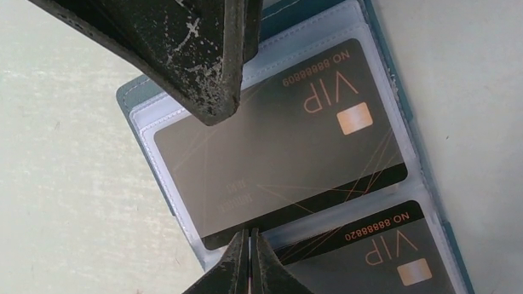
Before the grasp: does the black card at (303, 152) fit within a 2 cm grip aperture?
no
